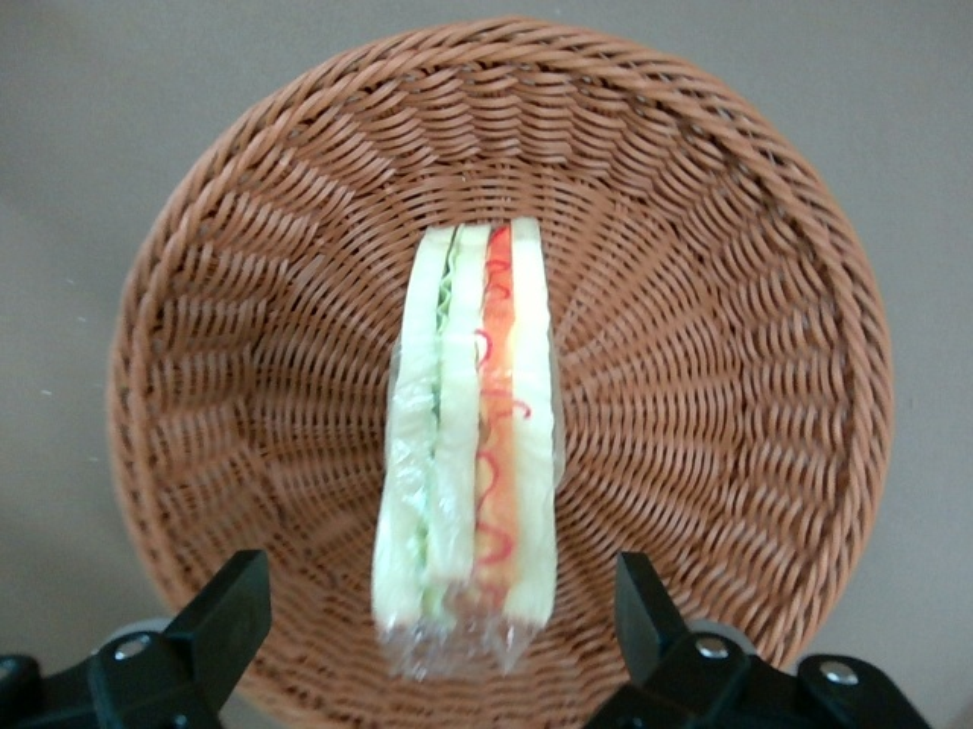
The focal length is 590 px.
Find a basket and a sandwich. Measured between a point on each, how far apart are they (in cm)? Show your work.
Basket: at (730, 304), depth ≈ 25.7 cm
Sandwich: at (469, 441), depth ≈ 17.4 cm
Difference in the image plane ≈ 12.2 cm
Depth difference = 25.7 − 17.4 = 8.3 cm
Distance = √(difference in the image plane² + depth difference²) = √(12.2² + 8.3²) = 14.8 cm
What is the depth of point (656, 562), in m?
0.272
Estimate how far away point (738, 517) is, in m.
0.261
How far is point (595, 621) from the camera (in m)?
0.274
